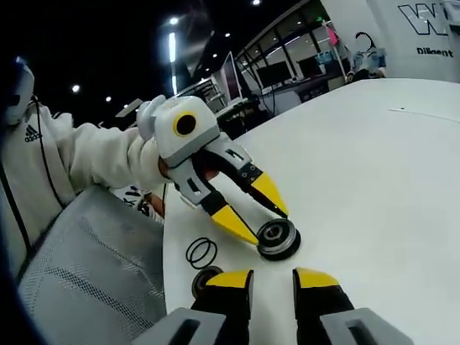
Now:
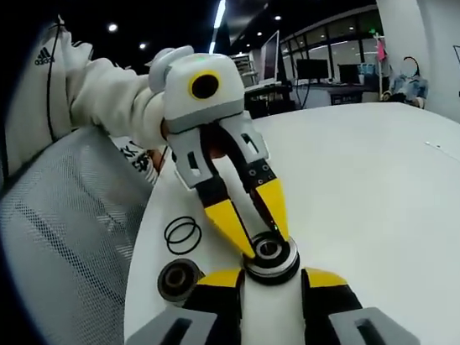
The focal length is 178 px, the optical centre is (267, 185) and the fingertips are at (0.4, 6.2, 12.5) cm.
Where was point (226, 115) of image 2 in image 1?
[208, 141]
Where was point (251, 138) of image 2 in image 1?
[234, 151]
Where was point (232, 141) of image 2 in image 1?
[220, 158]
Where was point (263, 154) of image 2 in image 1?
[248, 159]
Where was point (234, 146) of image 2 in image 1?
[223, 161]
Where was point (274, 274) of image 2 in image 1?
[279, 252]
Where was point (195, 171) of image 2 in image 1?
[196, 193]
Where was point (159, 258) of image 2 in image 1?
[187, 275]
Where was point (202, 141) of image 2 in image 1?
[195, 167]
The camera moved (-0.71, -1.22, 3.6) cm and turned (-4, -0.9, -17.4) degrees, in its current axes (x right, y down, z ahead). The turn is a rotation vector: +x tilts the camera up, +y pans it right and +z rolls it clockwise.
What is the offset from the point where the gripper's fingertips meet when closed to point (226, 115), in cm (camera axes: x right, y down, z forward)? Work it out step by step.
In image 1: (208, 141)
Lens distortion: small
With the camera's turn undone = (208, 141) rotated by (4, 0.9, 17.4) degrees = (228, 112)
Shift in y = 112 - 115 = -3 px, too small to triangulate
Depth ≈ 15.9 cm
Right of the camera ≈ -4.0 cm
Down from the camera ≈ -6.8 cm
From the fingertips = (right, down, depth) - fingertips = (-4.0, -6.8, 15.9) - (0.4, 6.2, 12.5) = (-4.4, -13.0, 3.4) cm
Between the fingers? no
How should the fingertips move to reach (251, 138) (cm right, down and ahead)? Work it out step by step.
In image 1: (234, 151)
Lens distortion: small
With the camera's turn undone = (234, 151) rotated by (4, 0.9, 17.4) degrees = (250, 130)
Shift in y = 130 - 138 = -8 px, too small to triangulate
Depth ≈ 15.4 cm
Right of the camera = (x - centre x) × depth / focal length = (251 - 267) × 15.4 / 178 = -1.4 cm
Down from the camera = (y - centre y) × depth / focal length = (138 - 185) × 15.4 / 178 = -4.1 cm
From the fingertips = (right, down, depth) - fingertips = (-1.4, -4.1, 15.4) - (0.4, 6.2, 12.5) = (-1.8, -10.3, 2.9) cm
Between the fingers? no
